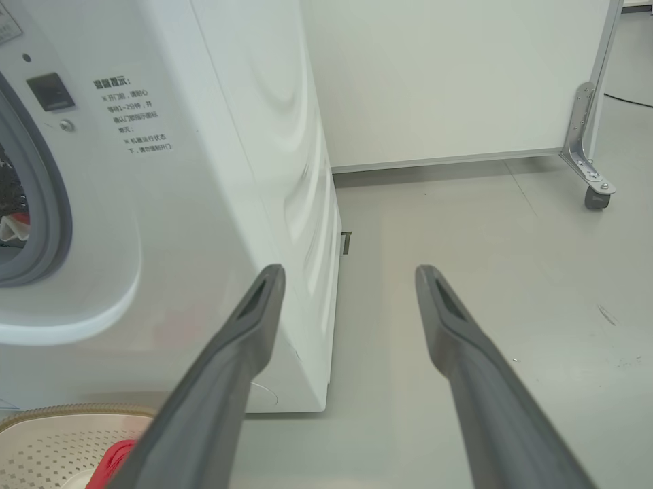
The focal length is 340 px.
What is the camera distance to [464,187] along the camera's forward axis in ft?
3.07

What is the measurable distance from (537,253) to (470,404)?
30.29 inches

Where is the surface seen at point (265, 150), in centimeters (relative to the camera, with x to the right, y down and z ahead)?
(-6.2, -9.3, 33.7)

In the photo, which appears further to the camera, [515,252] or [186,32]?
[515,252]

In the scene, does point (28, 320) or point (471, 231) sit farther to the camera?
point (471, 231)

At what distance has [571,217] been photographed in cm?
77.4

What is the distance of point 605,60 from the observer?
2.407 feet

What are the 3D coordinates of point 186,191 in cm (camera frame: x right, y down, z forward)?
(-10.2, -3.8, 24.4)

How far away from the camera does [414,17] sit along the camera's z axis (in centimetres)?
71.9

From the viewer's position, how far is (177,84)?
0.20 metres

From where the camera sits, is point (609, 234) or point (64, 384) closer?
point (64, 384)

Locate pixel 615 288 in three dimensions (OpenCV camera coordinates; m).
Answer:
(0.550, 0.083, 0.608)

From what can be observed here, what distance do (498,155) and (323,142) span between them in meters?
0.50

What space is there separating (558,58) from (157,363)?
981 millimetres

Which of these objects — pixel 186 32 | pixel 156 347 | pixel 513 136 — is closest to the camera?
pixel 186 32

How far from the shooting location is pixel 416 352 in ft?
1.89

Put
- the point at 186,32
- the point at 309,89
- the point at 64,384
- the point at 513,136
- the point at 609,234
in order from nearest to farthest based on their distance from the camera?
1. the point at 186,32
2. the point at 64,384
3. the point at 309,89
4. the point at 609,234
5. the point at 513,136

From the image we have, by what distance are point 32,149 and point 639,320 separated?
0.85 m

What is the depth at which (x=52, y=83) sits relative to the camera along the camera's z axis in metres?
0.22

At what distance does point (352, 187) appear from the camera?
40.66 inches

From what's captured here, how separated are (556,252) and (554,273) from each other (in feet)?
0.22

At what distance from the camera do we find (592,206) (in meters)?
0.77

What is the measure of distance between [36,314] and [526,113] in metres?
1.02
